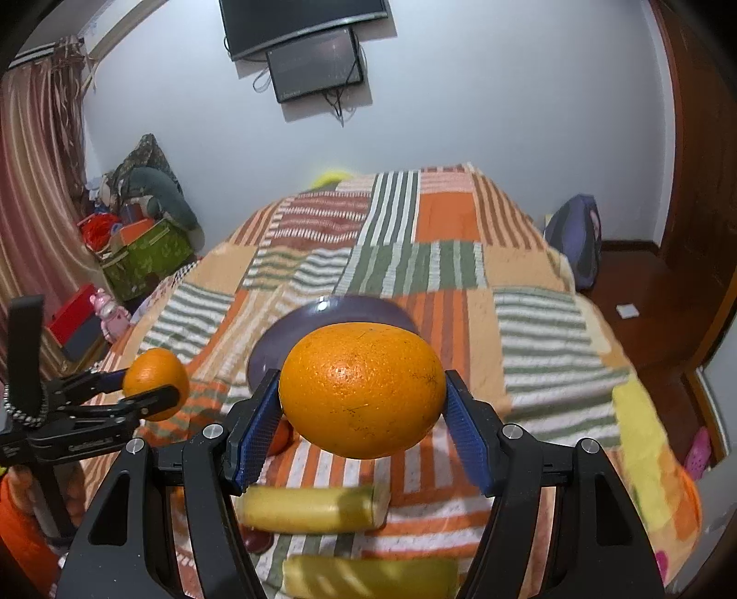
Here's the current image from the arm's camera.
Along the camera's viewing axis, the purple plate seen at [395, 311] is 33.4 cm out.
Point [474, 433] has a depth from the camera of 7.1 cm.
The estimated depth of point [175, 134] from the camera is 113.3 cm.
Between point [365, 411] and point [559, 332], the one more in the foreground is point [365, 411].
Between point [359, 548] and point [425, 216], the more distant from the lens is point [425, 216].
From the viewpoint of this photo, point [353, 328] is 10.5 cm away.
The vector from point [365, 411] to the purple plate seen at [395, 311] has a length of 25.4 cm.
